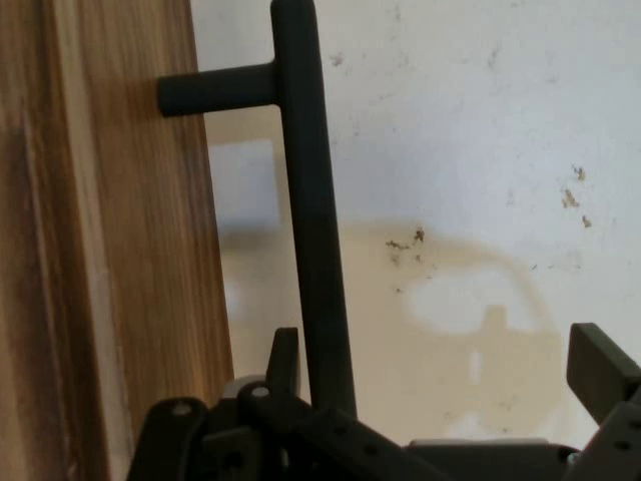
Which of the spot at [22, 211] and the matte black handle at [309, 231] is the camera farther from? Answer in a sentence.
Ranking the spot at [22, 211] and the matte black handle at [309, 231] by depth, the farther comes out as the matte black handle at [309, 231].
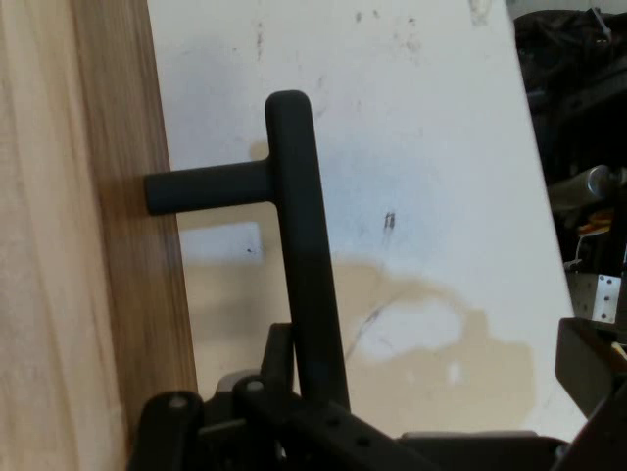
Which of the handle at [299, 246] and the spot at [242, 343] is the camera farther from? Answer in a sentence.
Ranking the handle at [299, 246] and the spot at [242, 343] by depth, the farther comes out as the spot at [242, 343].
